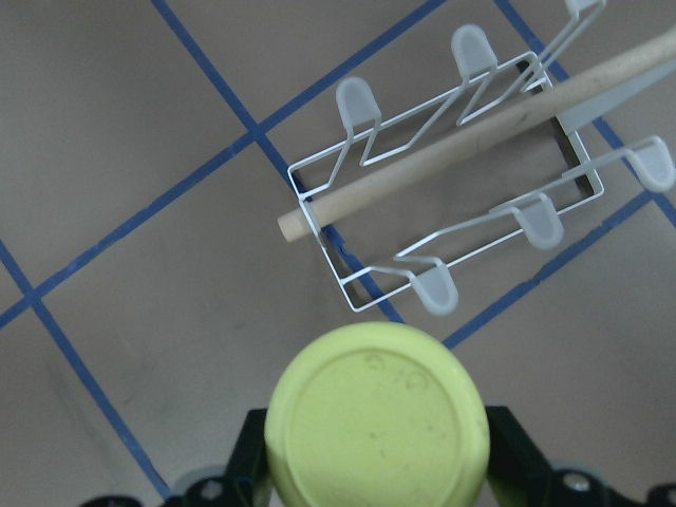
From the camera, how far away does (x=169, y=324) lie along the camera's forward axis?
0.411m

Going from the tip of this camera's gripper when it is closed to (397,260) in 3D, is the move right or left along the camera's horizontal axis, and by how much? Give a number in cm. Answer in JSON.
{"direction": "right", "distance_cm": 3.6}

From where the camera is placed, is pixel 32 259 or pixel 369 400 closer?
pixel 369 400

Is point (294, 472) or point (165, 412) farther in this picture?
point (165, 412)

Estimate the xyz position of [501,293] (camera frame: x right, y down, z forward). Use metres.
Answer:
(0.133, 0.033, 0.407)

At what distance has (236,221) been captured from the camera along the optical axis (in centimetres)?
41.2

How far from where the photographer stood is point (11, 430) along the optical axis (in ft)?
1.347

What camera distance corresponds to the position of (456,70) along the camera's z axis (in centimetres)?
41.1

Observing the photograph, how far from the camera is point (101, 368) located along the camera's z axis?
1.347ft

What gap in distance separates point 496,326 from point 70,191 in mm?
375

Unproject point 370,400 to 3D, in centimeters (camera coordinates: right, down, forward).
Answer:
(0.8, 4.0, 13.4)

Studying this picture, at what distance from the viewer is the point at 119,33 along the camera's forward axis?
1.370ft

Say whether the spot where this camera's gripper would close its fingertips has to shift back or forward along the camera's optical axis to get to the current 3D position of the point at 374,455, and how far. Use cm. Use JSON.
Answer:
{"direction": "back", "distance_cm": 3.0}

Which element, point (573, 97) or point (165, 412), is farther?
point (165, 412)

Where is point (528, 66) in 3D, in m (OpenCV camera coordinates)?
(0.157, -0.156, 0.409)

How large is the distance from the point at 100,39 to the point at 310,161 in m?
0.208

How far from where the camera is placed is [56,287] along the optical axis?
0.413 m

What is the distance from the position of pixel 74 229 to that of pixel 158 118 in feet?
0.386

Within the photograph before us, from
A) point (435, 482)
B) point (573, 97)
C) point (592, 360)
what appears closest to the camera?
point (435, 482)

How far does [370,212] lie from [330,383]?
0.283 m

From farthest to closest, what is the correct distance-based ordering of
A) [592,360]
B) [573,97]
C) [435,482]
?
[592,360]
[573,97]
[435,482]

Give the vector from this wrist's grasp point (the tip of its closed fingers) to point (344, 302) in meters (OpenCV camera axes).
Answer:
(-0.008, -0.017, 0.249)

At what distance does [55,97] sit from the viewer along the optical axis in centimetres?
41.7

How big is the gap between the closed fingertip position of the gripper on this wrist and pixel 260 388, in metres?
0.266

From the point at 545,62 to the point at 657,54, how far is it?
0.180m

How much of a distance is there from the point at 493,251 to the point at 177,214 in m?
0.266

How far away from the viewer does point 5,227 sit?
41.5cm
